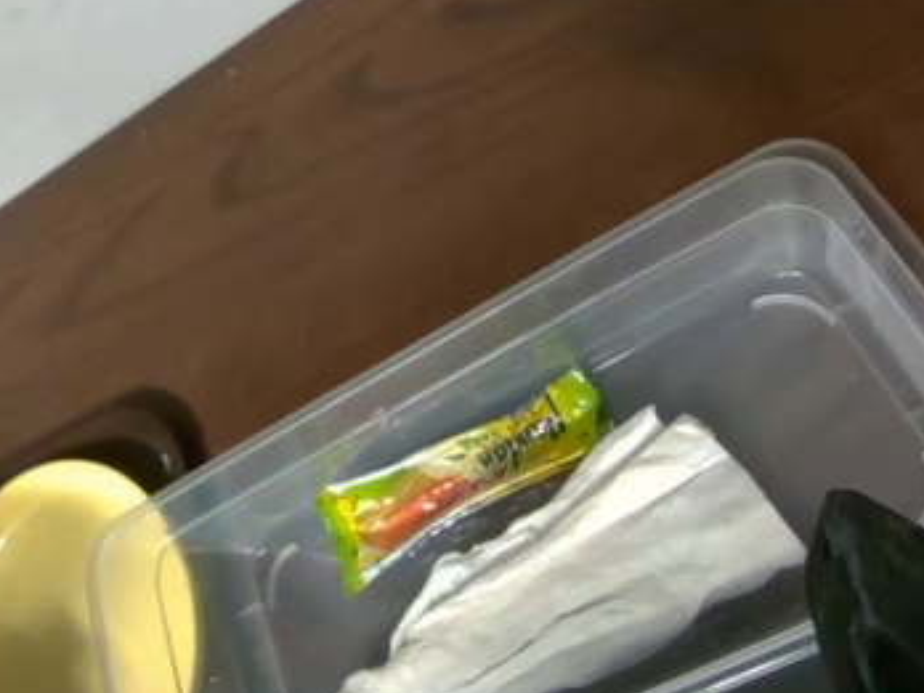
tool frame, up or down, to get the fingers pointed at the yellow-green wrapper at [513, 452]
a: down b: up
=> a: down
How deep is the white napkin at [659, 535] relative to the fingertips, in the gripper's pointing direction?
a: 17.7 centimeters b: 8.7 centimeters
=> a: 17.7 centimeters
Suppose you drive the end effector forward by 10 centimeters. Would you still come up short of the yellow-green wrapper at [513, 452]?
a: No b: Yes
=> b: Yes
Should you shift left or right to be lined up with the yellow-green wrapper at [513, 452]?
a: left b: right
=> b: right
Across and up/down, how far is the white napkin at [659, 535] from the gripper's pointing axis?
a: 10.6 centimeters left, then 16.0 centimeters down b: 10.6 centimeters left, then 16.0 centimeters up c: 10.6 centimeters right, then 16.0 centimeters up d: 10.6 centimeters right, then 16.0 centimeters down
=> d: 10.6 centimeters right, then 16.0 centimeters down
